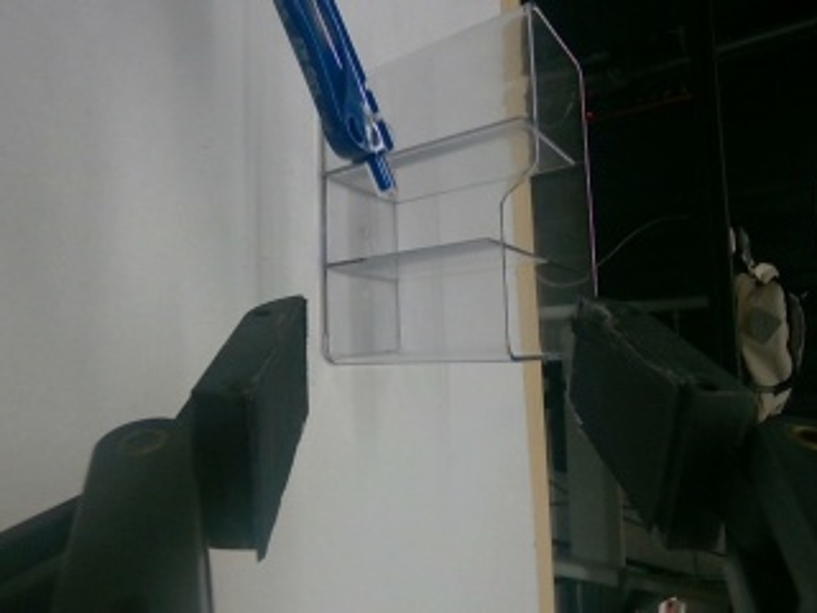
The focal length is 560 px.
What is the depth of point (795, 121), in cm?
156.0
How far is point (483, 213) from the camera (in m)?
0.198
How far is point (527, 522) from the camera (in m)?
0.396
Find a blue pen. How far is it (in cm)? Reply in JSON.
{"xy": [356, 126], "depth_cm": 13.0}
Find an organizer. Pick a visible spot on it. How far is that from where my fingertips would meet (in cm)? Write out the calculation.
Where the fingertips would meet: at (433, 338), depth ≈ 11.2 cm
Organizer: at (460, 259), depth ≈ 20.2 cm
Ahead = object depth - fingertip depth = 20.2 - 11.2 = 9.0 cm
Right of the fingertips ≈ 1.7 cm
Down from the fingertips ≈ -2.3 cm
Straight-line distance = sqrt(ahead^2 + right^2 + down^2) = sqrt(9.0^2 + 1.7^2 + (-2.3)^2) = 9.4 cm
